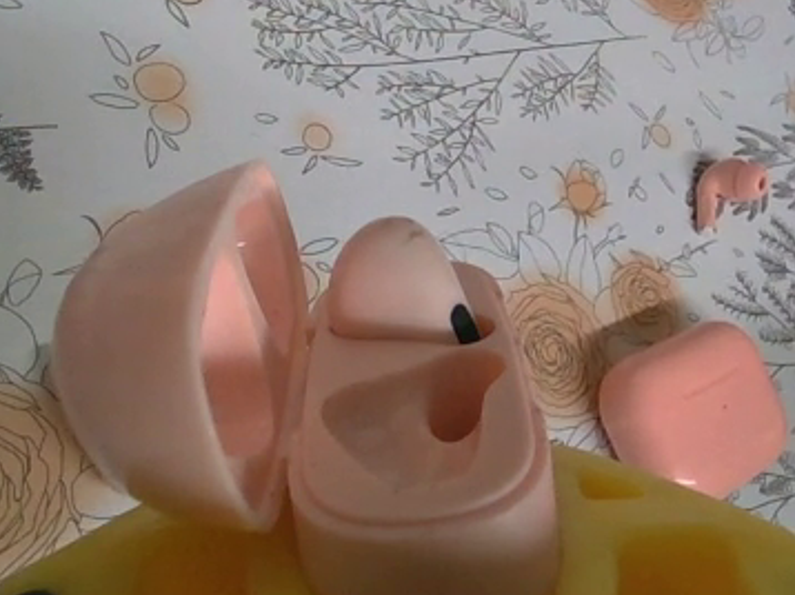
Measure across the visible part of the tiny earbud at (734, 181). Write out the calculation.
Physical size ≈ 2.6 cm
Opposite edges: (695, 206), (761, 164)
Size in pixels = sqrt((761 - 695)^2 + (206 - 164)^2) = 78 px
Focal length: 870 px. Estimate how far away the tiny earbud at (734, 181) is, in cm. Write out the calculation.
Depth = focal length * physical size / size in pixels = 870 * 2.6 / 78 = 29.0 cm
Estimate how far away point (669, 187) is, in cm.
29.6
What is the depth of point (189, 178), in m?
0.210
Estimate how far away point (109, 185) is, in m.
0.200
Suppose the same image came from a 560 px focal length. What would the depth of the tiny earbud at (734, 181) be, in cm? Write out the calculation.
Depth = focal length * physical size / size in pixels = 560 * 2.6 / 78 = 18.7 cm
